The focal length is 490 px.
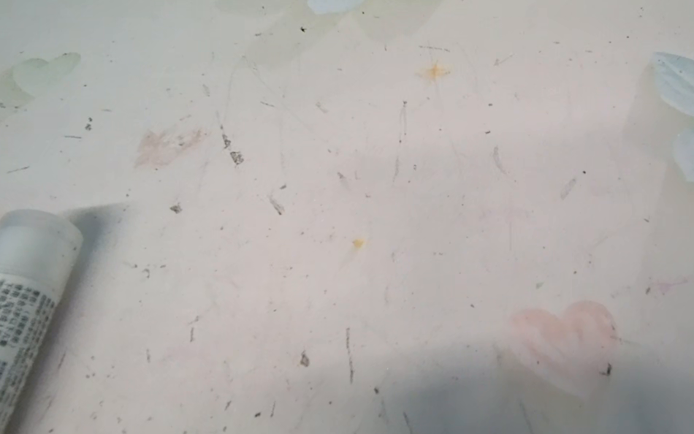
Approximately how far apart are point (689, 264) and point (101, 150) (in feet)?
0.85

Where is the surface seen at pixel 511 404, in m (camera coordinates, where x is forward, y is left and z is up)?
(0.150, -0.053, -0.056)

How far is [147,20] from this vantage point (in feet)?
1.07

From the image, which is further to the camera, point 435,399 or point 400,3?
point 400,3

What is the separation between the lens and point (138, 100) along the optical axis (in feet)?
0.92

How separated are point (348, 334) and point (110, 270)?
9.9cm

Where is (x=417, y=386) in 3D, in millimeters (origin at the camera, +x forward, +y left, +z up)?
(161, -24, -52)

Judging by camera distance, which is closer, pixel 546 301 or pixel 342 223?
pixel 546 301

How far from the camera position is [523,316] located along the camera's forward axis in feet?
0.54

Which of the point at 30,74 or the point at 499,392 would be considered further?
the point at 30,74

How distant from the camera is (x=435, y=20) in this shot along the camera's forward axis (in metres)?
0.27

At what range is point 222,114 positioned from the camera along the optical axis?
0.26m

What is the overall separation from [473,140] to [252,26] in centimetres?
15.3

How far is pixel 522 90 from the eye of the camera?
229mm

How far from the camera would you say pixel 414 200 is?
0.20 m

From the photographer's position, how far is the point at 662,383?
140 millimetres

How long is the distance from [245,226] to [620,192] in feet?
0.51

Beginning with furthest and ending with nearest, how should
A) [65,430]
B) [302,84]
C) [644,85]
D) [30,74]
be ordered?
[30,74] → [302,84] → [644,85] → [65,430]

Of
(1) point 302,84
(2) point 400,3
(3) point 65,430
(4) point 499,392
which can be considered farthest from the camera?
(2) point 400,3

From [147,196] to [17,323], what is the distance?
6.7 centimetres

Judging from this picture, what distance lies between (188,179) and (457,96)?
12.7 cm

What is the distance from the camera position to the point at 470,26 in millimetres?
266

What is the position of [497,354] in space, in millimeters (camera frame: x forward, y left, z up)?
(160, -51, -44)
